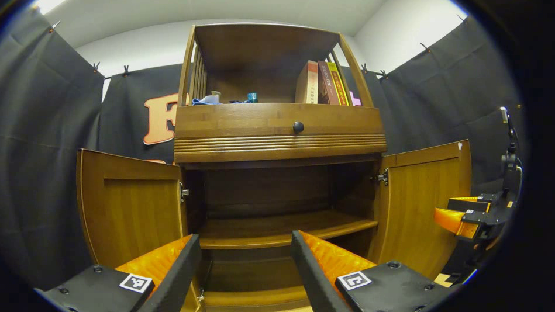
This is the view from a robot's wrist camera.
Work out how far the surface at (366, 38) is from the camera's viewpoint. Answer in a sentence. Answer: The camera is separated from the surface at (366, 38) by 1727 millimetres.
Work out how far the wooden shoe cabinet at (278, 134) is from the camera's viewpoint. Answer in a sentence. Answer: The camera is separated from the wooden shoe cabinet at (278, 134) by 431 millimetres.
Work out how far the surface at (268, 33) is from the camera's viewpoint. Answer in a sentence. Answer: The camera is separated from the surface at (268, 33) by 611 millimetres.
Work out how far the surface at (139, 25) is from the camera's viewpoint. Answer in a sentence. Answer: The camera is separated from the surface at (139, 25) by 1486 millimetres.
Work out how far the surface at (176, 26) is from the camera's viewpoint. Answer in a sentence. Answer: The camera is separated from the surface at (176, 26) by 1514 millimetres.
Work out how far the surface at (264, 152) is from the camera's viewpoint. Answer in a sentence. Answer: The camera is separated from the surface at (264, 152) by 416 millimetres.
